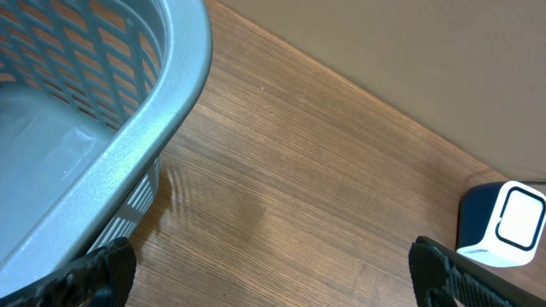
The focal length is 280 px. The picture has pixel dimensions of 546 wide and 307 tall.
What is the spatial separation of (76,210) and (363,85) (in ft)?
1.60

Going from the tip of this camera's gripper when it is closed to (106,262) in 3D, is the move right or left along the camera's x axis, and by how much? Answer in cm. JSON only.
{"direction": "left", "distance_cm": 4.8}

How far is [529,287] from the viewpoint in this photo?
1.506 ft

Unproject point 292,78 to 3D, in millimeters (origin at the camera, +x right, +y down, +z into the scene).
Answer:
(30, -128, 470)

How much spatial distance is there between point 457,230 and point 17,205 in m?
0.62

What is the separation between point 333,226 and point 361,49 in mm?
277

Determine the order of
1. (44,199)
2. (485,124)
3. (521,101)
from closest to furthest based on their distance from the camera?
(44,199), (521,101), (485,124)

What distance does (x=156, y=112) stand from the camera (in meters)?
0.11

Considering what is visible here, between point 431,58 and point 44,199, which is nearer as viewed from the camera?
point 44,199

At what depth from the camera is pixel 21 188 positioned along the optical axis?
1.032 feet

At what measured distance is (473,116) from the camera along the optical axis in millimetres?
448

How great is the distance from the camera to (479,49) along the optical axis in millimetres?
353

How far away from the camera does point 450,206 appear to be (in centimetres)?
47.0

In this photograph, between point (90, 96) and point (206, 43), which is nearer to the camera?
point (206, 43)

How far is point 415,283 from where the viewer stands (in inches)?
3.61

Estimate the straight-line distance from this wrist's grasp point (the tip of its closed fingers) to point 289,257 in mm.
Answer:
301

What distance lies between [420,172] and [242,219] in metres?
0.32

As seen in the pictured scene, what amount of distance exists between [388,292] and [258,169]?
25.9 cm

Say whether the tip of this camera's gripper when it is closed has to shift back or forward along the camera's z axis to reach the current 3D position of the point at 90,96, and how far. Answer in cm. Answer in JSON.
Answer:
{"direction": "forward", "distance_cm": 19.0}

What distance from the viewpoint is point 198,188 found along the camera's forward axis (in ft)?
1.23

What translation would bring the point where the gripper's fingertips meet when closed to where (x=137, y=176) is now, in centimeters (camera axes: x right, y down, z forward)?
(-4.9, -2.5, 0.7)

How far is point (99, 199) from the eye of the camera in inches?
3.68

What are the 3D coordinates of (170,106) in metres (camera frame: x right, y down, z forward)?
(-0.041, -0.019, 0.109)

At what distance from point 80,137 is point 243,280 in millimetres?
275

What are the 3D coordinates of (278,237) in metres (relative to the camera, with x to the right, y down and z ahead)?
(0.006, 0.114, 0.381)

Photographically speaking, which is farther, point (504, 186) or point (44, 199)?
point (504, 186)

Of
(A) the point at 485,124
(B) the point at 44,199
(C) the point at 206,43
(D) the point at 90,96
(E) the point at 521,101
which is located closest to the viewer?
(C) the point at 206,43
